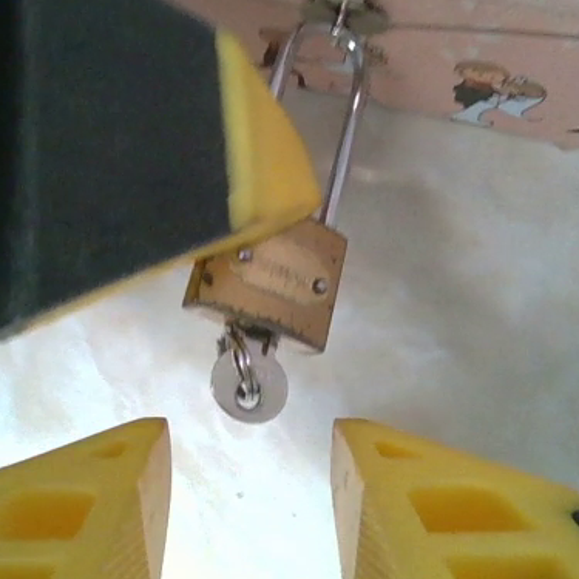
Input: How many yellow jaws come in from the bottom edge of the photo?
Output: There are two yellow jaws.
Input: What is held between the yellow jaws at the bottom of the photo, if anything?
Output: Nothing
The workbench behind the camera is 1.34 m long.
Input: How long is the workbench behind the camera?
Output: 1.34 m
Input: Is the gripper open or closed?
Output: Open
